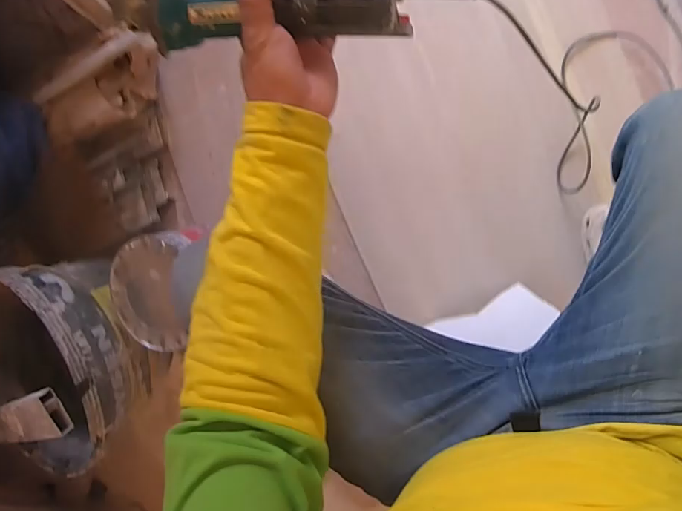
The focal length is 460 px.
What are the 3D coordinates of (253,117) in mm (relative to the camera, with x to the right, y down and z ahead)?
(-65, -92, 310)

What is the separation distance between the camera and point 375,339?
16.30 inches

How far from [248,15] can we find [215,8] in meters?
0.040

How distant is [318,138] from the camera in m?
0.326

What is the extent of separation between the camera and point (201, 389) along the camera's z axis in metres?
0.314

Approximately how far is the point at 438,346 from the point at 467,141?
0.430 metres

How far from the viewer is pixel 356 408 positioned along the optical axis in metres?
0.389

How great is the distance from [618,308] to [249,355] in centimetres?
31.0

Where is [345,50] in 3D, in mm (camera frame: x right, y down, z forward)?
(-7, -346, 738)

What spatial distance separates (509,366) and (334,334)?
17.3cm

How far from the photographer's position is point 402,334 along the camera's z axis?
430mm

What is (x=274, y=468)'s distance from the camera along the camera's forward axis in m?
0.288

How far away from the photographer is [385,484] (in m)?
0.421

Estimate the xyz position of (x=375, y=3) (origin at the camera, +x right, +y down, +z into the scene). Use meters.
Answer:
(0.015, -0.175, 0.290)

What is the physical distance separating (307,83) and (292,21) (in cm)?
5.1

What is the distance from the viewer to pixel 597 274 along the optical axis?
389 mm

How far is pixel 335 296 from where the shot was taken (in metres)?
0.419
